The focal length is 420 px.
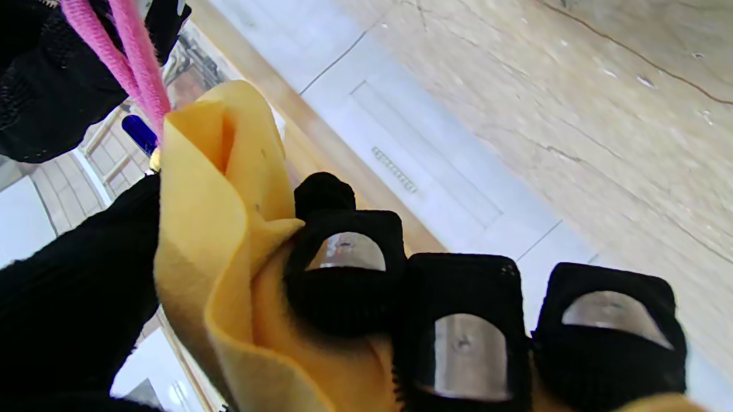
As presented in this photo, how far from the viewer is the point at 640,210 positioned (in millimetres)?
273

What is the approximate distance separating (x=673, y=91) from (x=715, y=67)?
0.082 ft

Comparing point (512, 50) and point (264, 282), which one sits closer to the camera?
point (264, 282)

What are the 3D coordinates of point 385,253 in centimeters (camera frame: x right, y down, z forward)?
(0.3, 0.9, 7.7)

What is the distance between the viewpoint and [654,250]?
303mm

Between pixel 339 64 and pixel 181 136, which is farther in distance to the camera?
pixel 339 64

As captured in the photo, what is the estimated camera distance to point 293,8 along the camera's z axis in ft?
2.02

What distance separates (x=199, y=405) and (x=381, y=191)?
33.8cm

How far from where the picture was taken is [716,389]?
0.40 meters

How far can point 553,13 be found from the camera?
7.55 inches

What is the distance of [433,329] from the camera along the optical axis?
6.5 centimetres

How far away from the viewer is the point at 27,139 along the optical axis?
0.12 m

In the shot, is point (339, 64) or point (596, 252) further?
point (339, 64)

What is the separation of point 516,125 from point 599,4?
0.19 meters

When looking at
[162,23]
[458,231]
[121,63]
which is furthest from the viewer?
[458,231]

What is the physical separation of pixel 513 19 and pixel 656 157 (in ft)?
0.33

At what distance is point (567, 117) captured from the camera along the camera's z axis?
259 mm

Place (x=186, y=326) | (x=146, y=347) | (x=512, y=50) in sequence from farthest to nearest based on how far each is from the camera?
1. (x=146, y=347)
2. (x=512, y=50)
3. (x=186, y=326)

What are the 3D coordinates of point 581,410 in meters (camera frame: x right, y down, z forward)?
(0.031, 0.029, 0.060)

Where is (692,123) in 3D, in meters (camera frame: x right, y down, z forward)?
(0.131, -0.033, 0.169)

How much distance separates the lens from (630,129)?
211 millimetres

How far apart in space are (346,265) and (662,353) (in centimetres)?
5.0

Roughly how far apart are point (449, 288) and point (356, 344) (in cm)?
1.8
